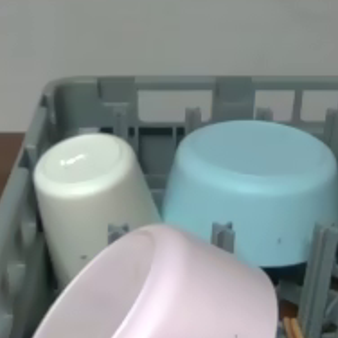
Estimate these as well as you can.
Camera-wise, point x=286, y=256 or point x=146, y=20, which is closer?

Point x=286, y=256.

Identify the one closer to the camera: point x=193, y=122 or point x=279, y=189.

Point x=279, y=189.

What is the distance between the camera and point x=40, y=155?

0.363 meters.

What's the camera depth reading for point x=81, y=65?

0.593 meters.

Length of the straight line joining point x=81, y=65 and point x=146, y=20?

0.079 meters.

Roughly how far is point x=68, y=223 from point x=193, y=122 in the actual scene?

0.198 meters.

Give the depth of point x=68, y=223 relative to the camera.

0.309 meters.

